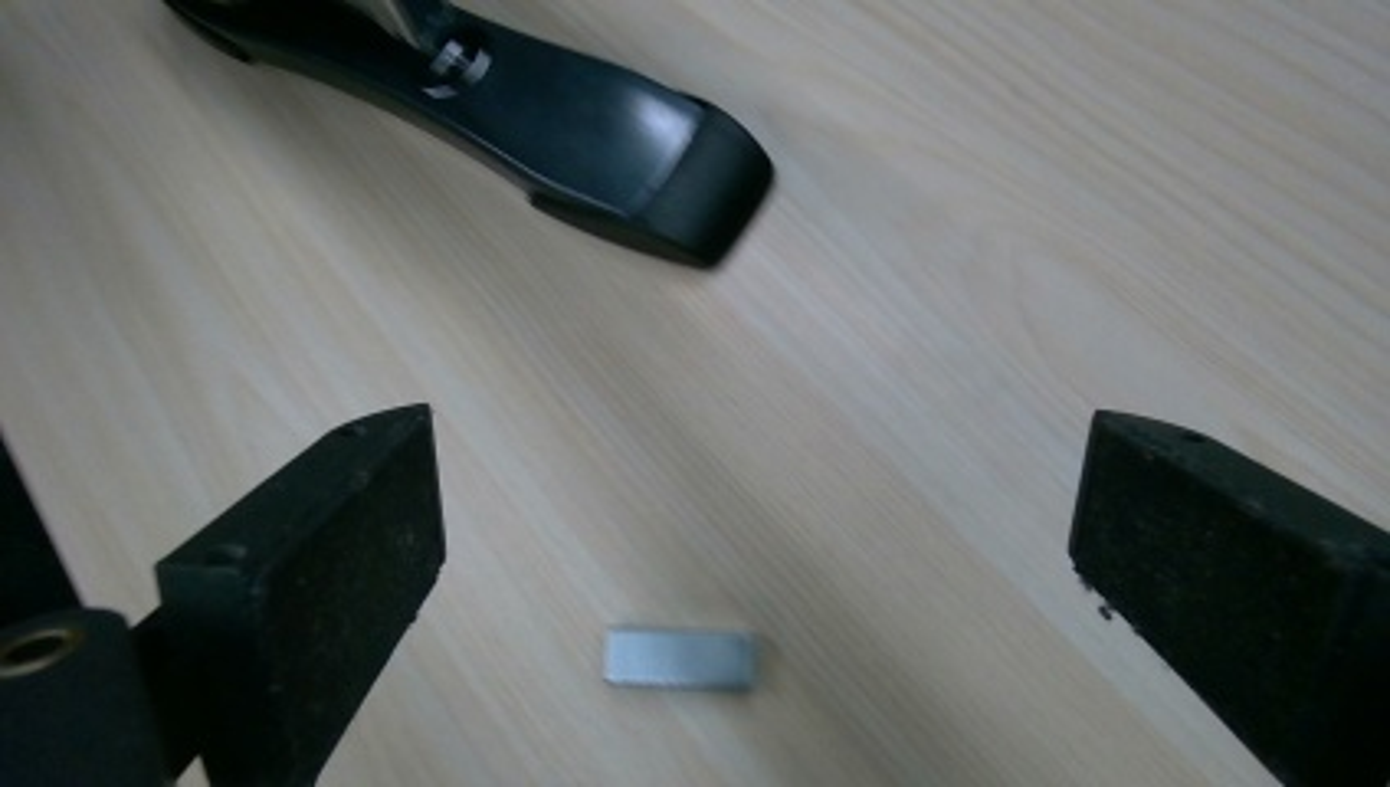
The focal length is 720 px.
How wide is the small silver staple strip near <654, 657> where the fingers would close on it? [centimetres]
1.2 cm
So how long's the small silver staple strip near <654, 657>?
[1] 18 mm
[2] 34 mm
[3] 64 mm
2
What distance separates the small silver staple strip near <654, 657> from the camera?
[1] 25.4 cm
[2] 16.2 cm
2
